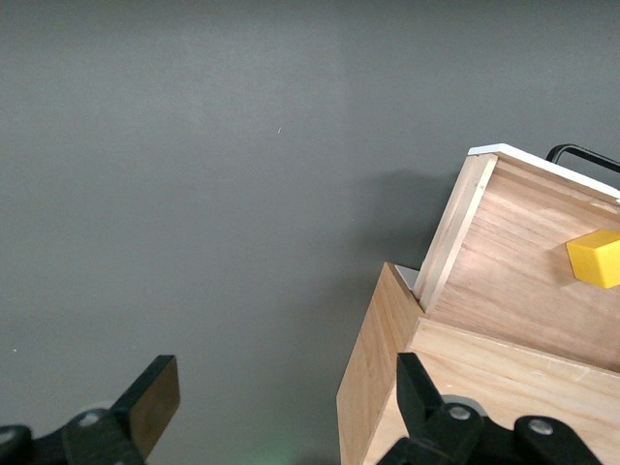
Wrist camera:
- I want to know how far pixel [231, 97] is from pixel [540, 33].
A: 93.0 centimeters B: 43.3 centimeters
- B
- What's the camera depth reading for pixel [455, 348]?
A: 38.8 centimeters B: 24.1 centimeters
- A
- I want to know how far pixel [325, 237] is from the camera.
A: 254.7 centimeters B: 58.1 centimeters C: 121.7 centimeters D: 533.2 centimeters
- B
